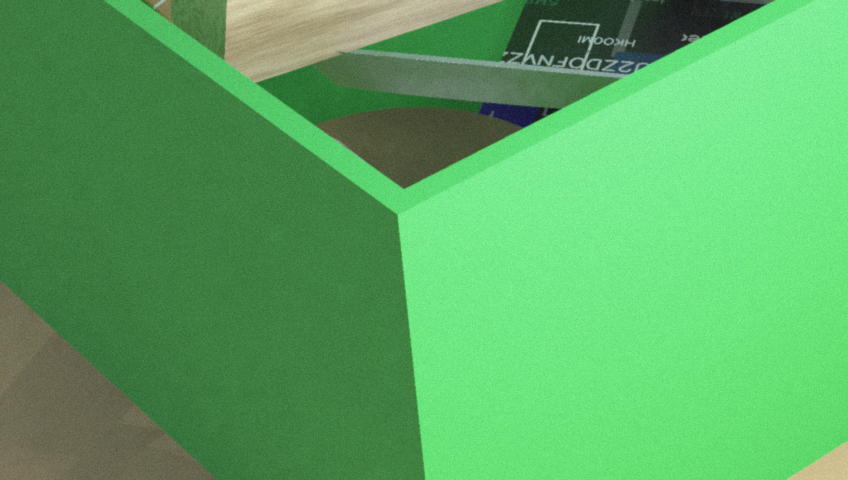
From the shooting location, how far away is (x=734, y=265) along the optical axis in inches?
36.39

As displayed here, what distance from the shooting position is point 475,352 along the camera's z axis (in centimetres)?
85.6

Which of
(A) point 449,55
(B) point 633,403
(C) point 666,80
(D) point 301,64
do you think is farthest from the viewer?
(A) point 449,55

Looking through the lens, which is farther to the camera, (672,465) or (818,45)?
(672,465)

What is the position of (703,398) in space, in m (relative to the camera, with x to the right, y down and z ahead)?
(0.105, 0.060, 0.950)

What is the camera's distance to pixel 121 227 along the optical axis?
100.4cm

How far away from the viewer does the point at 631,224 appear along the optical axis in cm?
87.7

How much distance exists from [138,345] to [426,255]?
0.848 feet

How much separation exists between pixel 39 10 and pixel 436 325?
0.779 ft

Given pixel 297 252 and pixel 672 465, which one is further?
pixel 672 465

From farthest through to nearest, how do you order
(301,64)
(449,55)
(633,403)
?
(449,55) > (301,64) > (633,403)

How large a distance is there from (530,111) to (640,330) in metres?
0.310

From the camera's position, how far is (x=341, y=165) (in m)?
0.826

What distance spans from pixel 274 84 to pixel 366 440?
1.311 ft

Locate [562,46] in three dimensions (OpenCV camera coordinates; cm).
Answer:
(6.8, -9.5, 124.4)

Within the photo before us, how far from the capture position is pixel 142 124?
94.1 cm

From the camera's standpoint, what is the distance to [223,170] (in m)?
0.898

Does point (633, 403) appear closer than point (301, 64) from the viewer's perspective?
Yes

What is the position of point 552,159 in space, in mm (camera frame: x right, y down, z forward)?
(42, -27, 836)

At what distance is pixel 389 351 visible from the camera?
85.0 centimetres

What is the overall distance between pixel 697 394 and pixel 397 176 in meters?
0.245

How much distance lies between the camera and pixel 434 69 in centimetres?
104.6

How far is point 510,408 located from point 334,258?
0.085 metres
